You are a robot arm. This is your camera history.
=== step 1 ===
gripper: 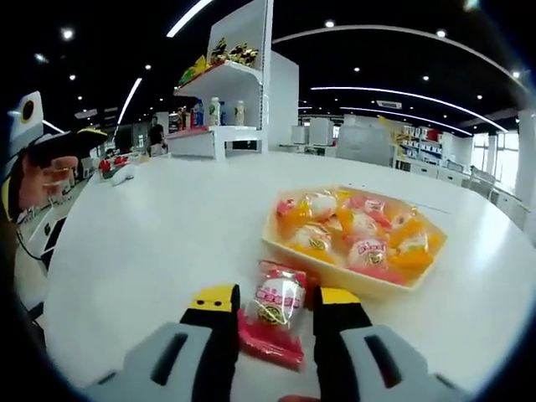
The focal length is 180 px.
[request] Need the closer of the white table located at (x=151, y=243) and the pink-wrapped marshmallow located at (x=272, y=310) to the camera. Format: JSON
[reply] {"result": "pink-wrapped marshmallow"}
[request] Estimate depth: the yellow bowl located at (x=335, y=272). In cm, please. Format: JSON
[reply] {"result_cm": 10.3}
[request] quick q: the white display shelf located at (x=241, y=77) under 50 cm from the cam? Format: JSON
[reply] {"result": false}
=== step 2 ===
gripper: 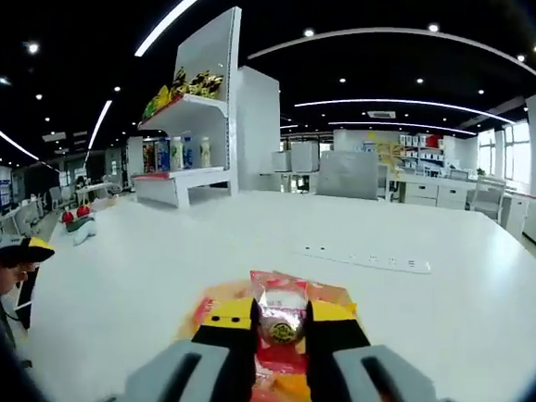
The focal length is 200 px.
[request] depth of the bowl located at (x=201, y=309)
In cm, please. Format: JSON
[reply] {"result_cm": 20.1}
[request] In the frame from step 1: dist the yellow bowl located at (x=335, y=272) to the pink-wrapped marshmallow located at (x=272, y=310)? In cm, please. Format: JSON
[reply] {"result_cm": 4.6}
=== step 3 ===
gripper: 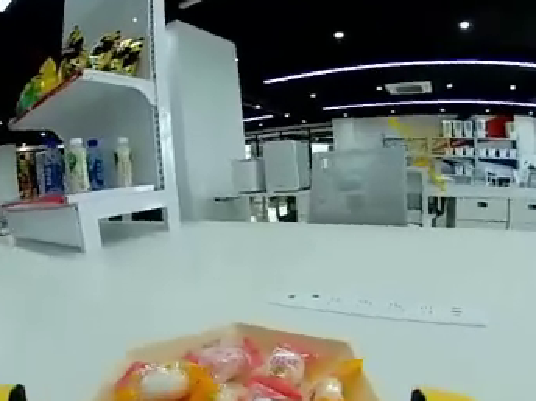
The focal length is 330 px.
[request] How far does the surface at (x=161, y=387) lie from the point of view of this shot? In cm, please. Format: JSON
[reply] {"result_cm": 17.9}
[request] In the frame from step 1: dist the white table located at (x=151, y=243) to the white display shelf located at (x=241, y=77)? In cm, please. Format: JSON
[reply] {"result_cm": 104.4}
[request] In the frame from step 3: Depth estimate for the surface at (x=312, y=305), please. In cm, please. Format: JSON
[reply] {"result_cm": 42.3}
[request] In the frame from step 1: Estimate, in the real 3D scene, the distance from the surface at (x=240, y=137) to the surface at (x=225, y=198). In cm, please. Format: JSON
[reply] {"result_cm": 67.5}
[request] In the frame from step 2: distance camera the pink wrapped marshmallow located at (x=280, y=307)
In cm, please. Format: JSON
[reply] {"result_cm": 9.5}
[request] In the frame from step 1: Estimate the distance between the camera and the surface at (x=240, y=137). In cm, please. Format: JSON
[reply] {"result_cm": 89.6}
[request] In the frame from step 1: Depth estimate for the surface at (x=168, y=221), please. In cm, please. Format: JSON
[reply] {"result_cm": 22.5}
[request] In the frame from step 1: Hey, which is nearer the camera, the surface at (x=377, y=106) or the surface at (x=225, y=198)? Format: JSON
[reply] {"result": "surface at (x=225, y=198)"}
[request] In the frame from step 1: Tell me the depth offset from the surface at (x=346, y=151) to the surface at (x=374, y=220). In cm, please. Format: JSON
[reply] {"result_cm": -114.8}
